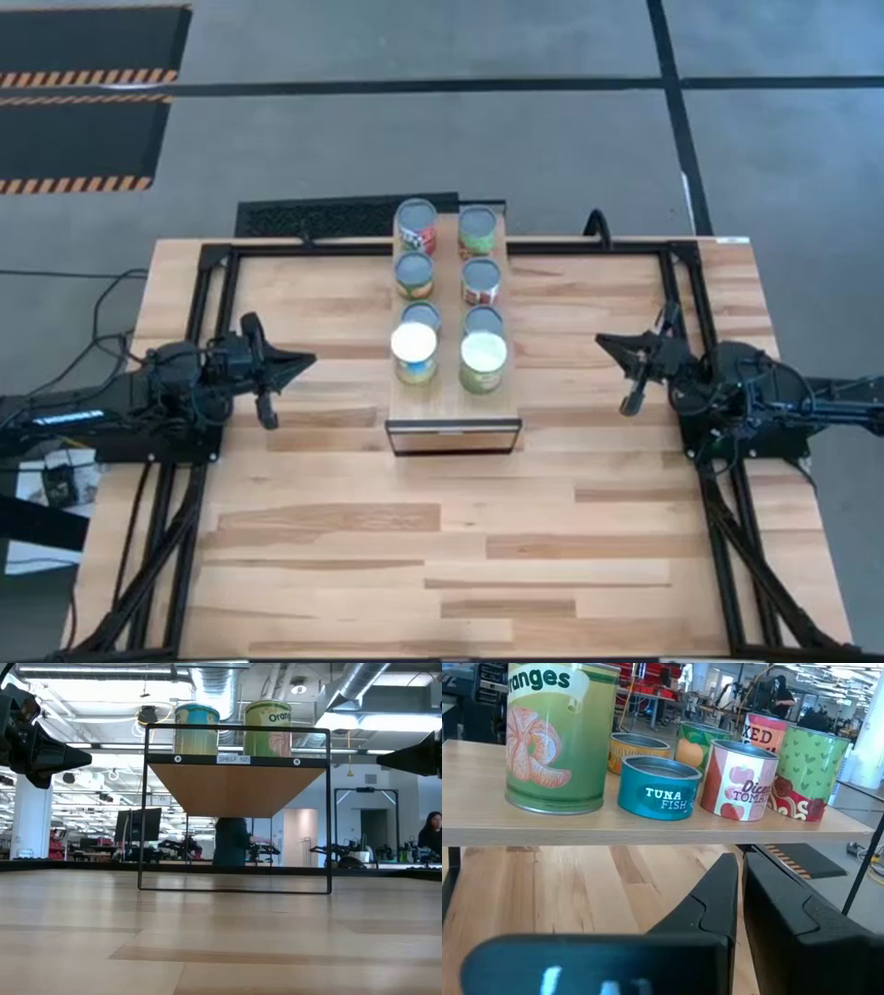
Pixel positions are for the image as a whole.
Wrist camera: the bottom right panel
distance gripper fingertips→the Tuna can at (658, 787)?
about 16.5cm
